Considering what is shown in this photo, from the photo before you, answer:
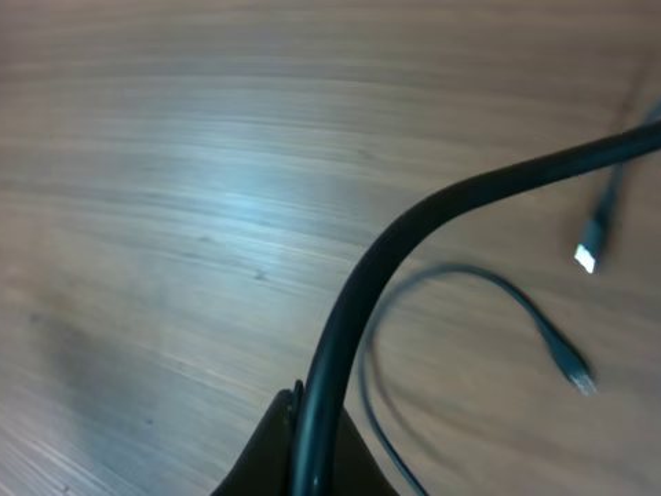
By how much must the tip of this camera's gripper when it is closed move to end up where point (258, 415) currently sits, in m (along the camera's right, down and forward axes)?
(-0.058, 0.110, 0.288)

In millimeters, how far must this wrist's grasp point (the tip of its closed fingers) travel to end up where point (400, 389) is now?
263

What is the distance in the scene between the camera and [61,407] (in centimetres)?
46.9

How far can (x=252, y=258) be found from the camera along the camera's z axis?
1.303ft

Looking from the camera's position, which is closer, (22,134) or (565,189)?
(565,189)

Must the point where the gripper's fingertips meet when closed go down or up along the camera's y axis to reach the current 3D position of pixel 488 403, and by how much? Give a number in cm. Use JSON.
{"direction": "down", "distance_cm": 7.4}

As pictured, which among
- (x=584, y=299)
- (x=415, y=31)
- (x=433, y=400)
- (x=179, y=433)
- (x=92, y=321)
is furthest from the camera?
(x=92, y=321)

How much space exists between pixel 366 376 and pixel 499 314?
4.31 inches

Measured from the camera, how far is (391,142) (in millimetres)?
360

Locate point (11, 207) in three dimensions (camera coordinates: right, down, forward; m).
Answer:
(-0.393, -0.050, 0.528)

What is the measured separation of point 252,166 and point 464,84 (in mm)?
191

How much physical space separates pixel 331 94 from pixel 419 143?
9.1 centimetres

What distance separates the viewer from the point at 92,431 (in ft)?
1.474

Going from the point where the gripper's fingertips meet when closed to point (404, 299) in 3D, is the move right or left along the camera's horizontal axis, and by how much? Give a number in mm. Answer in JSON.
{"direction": "right", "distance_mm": 61}

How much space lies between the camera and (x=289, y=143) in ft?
1.291

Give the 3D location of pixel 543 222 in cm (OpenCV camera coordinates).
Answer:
(14.7, -1.8, 31.5)

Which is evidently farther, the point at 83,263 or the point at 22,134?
the point at 22,134

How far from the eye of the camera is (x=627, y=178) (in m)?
0.300

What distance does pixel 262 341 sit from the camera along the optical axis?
38.7cm

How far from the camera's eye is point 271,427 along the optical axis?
0.073 metres

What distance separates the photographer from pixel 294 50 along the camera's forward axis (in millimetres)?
400

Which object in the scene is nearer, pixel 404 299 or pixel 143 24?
pixel 404 299

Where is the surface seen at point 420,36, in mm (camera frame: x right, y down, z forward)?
(72, -169, 359)

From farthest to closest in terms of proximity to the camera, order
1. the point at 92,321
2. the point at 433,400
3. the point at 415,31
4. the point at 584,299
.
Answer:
the point at 92,321 → the point at 415,31 → the point at 433,400 → the point at 584,299

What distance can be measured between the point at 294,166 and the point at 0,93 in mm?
452

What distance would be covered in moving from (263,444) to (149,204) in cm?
42.4

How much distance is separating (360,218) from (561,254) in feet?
0.480
